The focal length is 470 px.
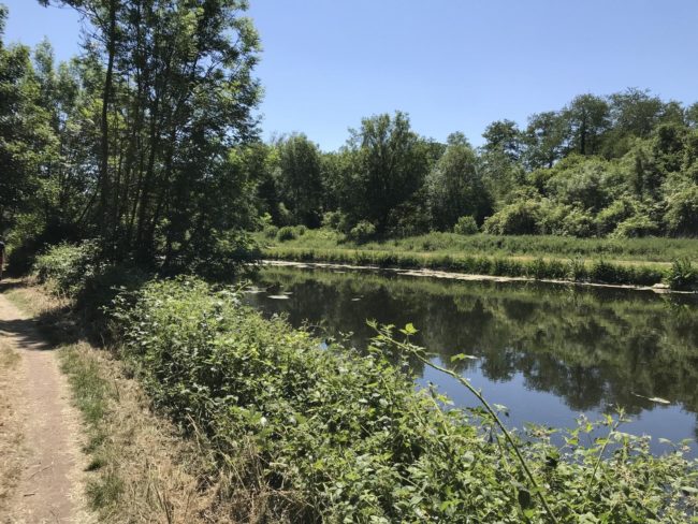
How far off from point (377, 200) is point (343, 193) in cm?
413

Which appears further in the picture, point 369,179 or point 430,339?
point 369,179

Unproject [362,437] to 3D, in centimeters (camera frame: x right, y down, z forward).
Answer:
(12, 150, 404)

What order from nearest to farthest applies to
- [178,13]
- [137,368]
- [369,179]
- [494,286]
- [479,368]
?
[137,368] < [479,368] < [178,13] < [494,286] < [369,179]

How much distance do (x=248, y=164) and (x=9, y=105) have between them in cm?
834

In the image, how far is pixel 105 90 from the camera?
14500mm

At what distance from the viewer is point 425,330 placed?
1684cm

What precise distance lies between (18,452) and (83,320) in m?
6.17

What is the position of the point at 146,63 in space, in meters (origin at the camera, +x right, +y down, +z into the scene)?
(-6.81, -6.67, 15.86)

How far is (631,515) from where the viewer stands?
250cm

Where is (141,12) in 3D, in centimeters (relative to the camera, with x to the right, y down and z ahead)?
(-659, -792, 1495)

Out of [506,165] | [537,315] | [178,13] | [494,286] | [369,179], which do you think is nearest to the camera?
[178,13]

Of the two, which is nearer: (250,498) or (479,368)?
(250,498)

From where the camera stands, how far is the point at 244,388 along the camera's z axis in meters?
4.90

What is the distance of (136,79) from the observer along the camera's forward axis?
16.2 meters

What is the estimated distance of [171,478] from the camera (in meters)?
4.28

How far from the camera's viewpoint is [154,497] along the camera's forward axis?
3.97 metres

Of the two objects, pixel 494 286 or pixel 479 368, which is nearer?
pixel 479 368

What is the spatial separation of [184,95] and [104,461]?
47.5ft

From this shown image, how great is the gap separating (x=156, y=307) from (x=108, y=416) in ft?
6.83

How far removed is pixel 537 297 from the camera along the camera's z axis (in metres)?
24.4

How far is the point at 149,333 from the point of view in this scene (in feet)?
23.2

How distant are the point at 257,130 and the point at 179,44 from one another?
4272 mm
